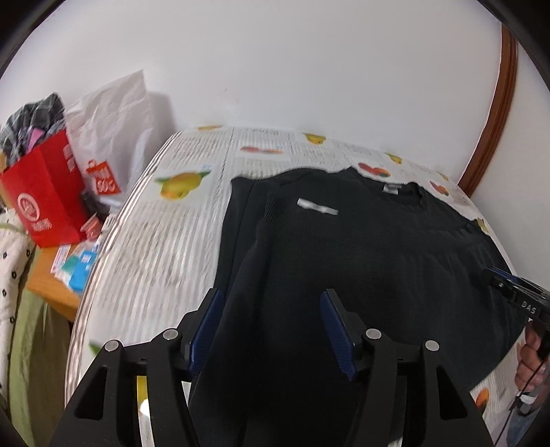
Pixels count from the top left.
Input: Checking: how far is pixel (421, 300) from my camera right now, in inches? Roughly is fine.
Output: Roughly 7 in.
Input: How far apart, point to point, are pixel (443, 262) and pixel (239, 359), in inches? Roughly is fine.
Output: Roughly 12 in.
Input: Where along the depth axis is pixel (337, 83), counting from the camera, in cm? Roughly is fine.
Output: Roughly 37 cm.
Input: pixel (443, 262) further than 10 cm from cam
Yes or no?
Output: Yes.
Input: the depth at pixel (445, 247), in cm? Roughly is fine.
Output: Roughly 25 cm.
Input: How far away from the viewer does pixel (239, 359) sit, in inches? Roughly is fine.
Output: Roughly 4 in.
